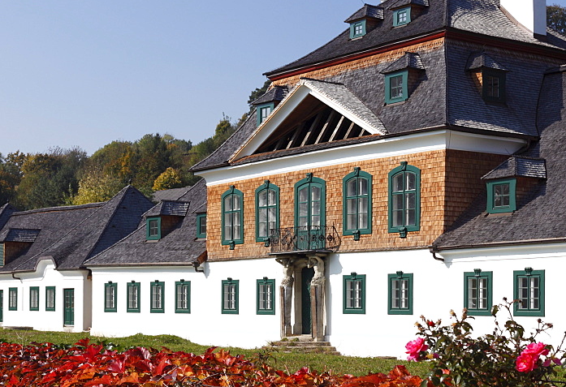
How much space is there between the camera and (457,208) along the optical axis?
29.4 m

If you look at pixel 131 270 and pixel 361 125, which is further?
pixel 131 270

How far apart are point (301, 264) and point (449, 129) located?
776 centimetres

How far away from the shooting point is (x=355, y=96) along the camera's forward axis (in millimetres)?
33908

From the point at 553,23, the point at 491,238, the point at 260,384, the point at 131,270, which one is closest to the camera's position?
the point at 260,384

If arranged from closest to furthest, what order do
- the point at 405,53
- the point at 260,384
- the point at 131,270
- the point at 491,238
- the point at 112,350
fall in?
1. the point at 260,384
2. the point at 112,350
3. the point at 491,238
4. the point at 405,53
5. the point at 131,270

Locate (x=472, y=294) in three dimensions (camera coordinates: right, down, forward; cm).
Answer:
(522, 278, 2806)

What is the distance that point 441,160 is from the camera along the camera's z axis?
29250 millimetres

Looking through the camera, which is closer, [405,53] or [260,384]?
[260,384]

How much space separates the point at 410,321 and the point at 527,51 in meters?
10.0

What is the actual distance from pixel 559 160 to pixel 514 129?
80.4 inches

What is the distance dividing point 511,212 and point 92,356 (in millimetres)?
21215

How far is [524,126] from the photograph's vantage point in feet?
102

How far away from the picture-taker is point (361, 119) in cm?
3161

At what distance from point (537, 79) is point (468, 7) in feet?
11.3

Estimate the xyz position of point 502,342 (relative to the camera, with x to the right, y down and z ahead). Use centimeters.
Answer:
(126, 86, 585)

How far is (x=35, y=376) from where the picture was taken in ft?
28.0

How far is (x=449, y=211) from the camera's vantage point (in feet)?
95.6

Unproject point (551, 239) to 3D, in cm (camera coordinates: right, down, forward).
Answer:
(684, 118, 2584)

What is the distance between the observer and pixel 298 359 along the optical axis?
2553cm

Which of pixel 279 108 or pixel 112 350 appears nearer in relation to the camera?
pixel 112 350

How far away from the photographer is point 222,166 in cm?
3749

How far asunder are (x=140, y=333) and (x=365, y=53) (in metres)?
15.2
